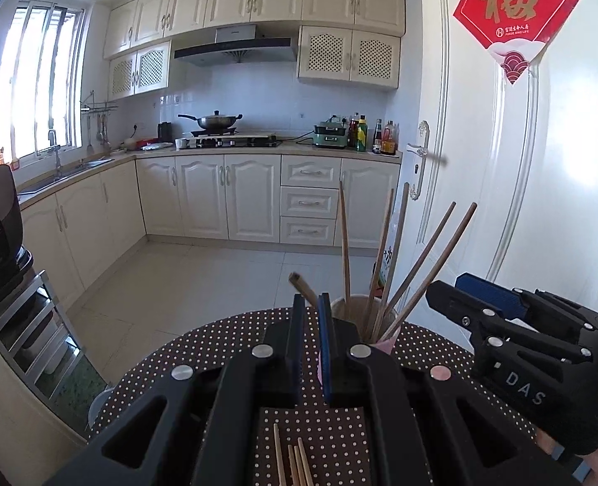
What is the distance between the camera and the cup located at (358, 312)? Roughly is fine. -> 266 millimetres
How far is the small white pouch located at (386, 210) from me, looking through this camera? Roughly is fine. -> No small white pouch in view, so I can't say.
